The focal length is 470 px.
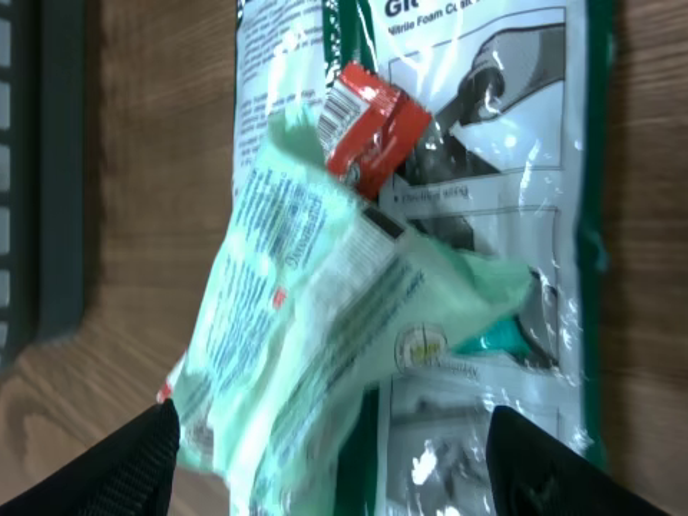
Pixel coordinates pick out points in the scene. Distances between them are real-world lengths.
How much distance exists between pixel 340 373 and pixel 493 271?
1.69 inches

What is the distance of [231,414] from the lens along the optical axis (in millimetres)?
134

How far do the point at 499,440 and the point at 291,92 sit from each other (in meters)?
0.126

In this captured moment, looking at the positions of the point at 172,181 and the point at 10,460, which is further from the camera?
the point at 10,460

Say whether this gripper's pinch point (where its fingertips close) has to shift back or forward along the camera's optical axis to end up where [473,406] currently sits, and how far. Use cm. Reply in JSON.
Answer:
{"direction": "forward", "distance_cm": 2.6}

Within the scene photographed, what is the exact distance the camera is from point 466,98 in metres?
0.122

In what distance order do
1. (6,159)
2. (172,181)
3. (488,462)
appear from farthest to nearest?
(6,159) > (172,181) > (488,462)

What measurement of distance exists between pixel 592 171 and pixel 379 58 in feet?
0.226

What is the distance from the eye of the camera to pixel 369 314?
10.6 cm

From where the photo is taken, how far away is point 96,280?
0.292m

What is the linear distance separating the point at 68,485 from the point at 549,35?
0.130 meters

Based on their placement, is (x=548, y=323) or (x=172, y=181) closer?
(x=548, y=323)

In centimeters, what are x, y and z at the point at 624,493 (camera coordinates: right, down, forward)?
(3.7, 3.1, 6.1)

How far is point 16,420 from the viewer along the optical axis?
1.296 ft

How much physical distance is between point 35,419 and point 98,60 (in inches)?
11.15

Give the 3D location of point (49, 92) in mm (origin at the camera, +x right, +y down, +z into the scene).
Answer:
(-184, -103, 282)

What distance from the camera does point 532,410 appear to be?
11.2 cm

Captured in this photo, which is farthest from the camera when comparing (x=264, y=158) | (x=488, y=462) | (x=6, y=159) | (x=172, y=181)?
(x=6, y=159)

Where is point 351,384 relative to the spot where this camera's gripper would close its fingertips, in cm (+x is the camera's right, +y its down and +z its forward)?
(0.4, -0.5, 1.5)

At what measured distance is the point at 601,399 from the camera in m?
0.114

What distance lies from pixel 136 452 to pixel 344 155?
0.317 feet

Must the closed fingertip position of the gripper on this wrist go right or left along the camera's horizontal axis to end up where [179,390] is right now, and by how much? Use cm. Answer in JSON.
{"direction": "left", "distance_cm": 5.2}

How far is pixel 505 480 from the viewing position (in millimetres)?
86

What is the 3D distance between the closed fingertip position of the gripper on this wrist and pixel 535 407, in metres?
0.051

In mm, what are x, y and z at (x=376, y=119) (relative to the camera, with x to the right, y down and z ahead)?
(9, -40, 136)

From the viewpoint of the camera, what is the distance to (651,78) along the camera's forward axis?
0.108 meters

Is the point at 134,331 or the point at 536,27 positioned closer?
the point at 536,27
